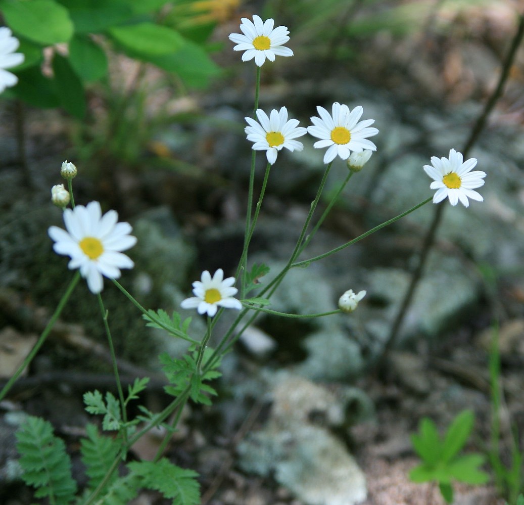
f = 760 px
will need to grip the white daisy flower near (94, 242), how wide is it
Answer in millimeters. I'd put it at 31 millimeters.
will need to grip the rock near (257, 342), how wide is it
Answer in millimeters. I'd put it at 18 millimeters.
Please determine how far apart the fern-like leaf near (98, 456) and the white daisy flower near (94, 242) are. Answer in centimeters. Approximately 14.1 centimeters.
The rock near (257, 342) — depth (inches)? 20.4 inches, roughly.
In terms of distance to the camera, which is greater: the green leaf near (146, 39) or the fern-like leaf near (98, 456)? That would be the green leaf.
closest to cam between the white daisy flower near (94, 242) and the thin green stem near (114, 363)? Pretty sure it's the white daisy flower.
